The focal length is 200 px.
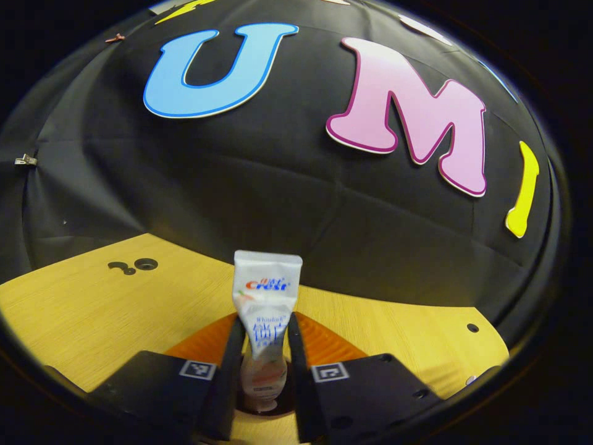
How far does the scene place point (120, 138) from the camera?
0.303 m

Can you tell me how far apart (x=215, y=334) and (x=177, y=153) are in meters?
0.371

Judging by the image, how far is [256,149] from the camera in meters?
0.298

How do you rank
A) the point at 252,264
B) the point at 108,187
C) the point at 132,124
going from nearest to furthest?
the point at 252,264 → the point at 132,124 → the point at 108,187

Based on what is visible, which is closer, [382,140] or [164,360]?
[164,360]

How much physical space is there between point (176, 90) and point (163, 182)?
0.233m

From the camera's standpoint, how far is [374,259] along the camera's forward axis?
13.90 inches

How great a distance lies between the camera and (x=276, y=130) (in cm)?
28.2

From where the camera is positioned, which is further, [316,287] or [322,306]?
[316,287]

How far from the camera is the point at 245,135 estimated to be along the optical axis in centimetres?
28.9

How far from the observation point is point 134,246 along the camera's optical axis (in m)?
0.354

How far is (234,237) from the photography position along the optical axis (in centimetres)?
39.0

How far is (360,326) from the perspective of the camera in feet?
1.012

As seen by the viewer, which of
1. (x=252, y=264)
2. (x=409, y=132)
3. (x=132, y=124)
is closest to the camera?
(x=252, y=264)

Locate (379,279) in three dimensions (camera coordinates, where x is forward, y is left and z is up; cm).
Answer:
(37.0, -17.5, -13.1)

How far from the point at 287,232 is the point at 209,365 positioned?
31.0 centimetres

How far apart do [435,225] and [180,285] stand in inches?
18.86

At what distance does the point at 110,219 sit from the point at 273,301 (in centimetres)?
58.7

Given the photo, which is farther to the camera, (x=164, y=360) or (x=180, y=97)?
(x=180, y=97)

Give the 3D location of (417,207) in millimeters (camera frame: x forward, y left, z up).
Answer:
(295, -209, 31)

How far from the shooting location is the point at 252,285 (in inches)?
4.88

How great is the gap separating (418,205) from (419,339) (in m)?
0.294

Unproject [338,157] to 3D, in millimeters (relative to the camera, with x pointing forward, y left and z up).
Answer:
(287, -66, 114)
